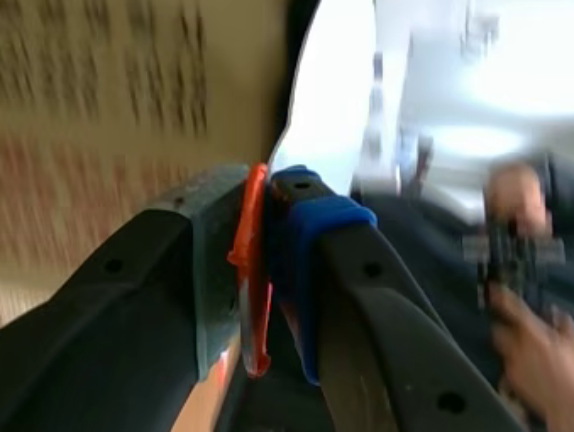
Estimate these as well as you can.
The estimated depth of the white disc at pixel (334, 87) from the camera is 0.146 m.
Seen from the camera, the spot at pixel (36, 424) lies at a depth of 0.063 m.
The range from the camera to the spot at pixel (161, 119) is 0.149 m.
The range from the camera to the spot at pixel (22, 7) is 0.143 m.
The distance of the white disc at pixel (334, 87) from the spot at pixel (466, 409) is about 0.095 m.
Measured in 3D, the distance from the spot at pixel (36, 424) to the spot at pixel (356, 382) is 0.035 m.
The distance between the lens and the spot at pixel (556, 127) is 2.635 m.
